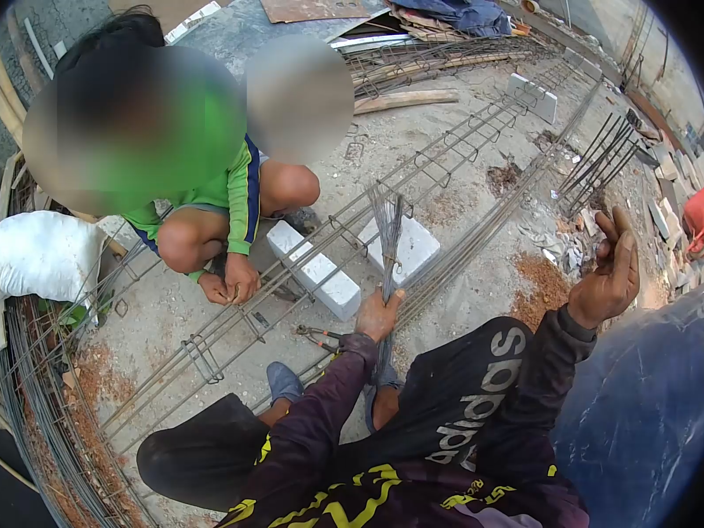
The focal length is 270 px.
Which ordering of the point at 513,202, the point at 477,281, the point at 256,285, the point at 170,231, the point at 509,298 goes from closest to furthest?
the point at 170,231, the point at 256,285, the point at 509,298, the point at 477,281, the point at 513,202

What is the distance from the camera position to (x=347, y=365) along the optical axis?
427 mm

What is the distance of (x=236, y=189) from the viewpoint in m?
0.633

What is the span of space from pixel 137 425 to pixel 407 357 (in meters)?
1.055

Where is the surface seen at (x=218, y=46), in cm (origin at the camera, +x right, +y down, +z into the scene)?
(-76.3, -133.4, 108.6)

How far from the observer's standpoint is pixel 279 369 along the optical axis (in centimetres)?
73.6

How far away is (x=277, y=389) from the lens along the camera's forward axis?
27.55 inches

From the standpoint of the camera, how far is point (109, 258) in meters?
1.006

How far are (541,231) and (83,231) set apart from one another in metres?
2.012

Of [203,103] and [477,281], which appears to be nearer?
[203,103]

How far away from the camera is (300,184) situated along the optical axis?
607 millimetres

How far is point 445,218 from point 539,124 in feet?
3.933

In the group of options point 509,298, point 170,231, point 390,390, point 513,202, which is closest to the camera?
point 170,231

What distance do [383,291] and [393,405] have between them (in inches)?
11.73

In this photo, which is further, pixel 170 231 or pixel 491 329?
pixel 170 231

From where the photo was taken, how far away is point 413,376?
0.544m

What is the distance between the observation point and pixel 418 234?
87.8 centimetres

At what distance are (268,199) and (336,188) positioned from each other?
0.464 m

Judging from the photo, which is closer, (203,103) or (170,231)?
(203,103)

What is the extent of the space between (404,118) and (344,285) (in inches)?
40.37

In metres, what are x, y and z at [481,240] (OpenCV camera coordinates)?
(0.465, -0.086, 0.893)

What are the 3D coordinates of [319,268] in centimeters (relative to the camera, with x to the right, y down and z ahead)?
(-8.5, 1.1, 71.3)

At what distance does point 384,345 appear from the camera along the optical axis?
20.12 inches
